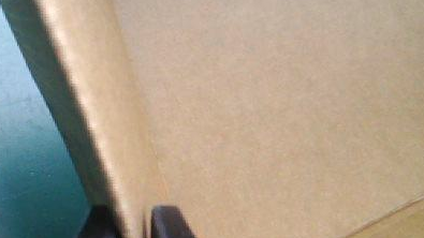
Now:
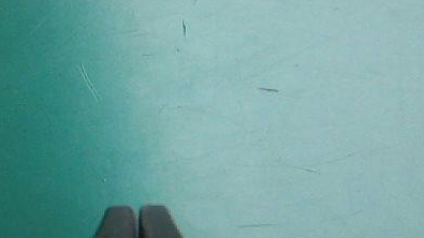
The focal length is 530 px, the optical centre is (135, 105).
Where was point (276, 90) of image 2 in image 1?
out of view
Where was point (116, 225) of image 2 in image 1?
on the gripper
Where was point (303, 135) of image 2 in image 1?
out of view
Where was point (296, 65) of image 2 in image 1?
out of view
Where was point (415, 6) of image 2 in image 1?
out of view
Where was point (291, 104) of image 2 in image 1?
out of view
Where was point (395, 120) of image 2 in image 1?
out of view
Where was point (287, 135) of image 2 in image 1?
out of view
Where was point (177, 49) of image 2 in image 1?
out of view
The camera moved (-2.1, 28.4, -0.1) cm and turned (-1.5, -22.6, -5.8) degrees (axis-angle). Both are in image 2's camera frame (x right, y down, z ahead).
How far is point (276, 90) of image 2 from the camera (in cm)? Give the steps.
Same point in image 1: out of view, so can't triangulate
Depth by eye ≈ 24.1 cm
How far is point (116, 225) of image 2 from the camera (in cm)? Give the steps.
Same point in image 1: it moves with the camera, so can't triangulate
Depth by eye ≈ 10.4 cm
